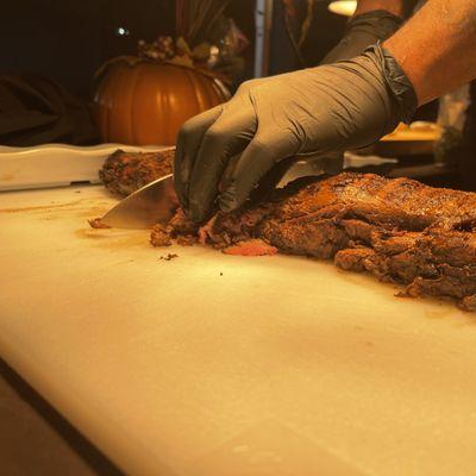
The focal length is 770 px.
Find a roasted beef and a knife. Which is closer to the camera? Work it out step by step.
Roasted beef: pixel (417, 240), depth: about 54.2 cm
Knife: pixel (167, 199), depth: about 64.2 cm
Depths: 54.2 < 64.2
Closer to the camera: roasted beef
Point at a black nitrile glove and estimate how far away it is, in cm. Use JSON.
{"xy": [287, 125], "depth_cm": 59.4}
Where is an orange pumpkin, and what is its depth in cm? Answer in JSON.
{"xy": [150, 100], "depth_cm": 94.4}
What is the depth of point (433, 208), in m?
0.557
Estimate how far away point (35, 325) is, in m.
0.471
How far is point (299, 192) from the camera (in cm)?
61.3
